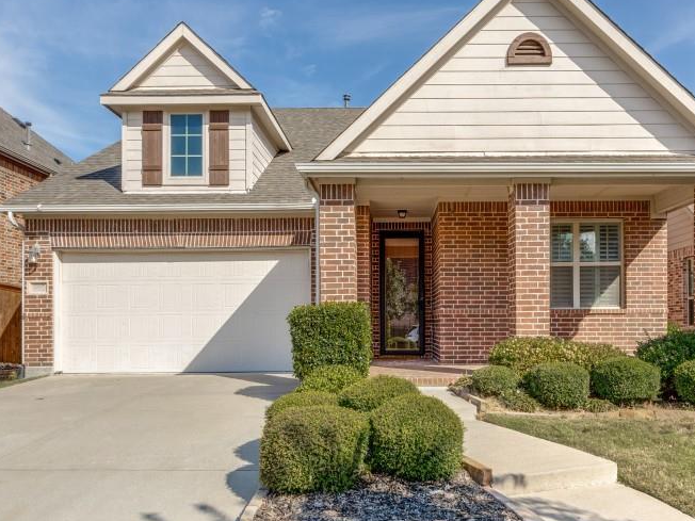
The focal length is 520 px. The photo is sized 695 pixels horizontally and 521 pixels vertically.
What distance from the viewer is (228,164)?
439 inches

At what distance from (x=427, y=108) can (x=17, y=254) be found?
1214 centimetres

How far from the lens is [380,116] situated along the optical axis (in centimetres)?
827

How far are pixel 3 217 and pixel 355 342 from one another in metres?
11.7

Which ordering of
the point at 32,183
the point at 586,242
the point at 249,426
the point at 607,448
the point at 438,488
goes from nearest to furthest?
the point at 438,488, the point at 607,448, the point at 249,426, the point at 586,242, the point at 32,183

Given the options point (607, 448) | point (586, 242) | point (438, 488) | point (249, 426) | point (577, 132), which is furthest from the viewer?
point (586, 242)

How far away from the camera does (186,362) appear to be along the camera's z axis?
10.5 metres

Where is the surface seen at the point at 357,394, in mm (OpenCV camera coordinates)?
(102, 1225, 4635)

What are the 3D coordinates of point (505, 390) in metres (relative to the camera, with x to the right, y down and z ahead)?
(2.02, 1.66, 6.32)

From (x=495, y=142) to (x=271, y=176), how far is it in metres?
5.33

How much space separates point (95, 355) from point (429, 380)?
692 cm

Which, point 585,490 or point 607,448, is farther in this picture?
point 607,448

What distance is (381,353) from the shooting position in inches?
427

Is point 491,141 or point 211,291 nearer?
point 491,141

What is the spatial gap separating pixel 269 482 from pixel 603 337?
25.9 ft

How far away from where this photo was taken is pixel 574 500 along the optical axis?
353cm

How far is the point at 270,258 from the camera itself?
34.6 feet

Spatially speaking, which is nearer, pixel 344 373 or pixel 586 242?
pixel 344 373

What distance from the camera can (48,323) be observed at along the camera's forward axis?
35.0ft

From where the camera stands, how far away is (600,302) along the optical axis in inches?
374

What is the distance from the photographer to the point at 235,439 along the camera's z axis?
5462mm

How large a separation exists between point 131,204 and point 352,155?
4.72m

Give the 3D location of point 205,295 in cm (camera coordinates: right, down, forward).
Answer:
(-276, 74, 1062)
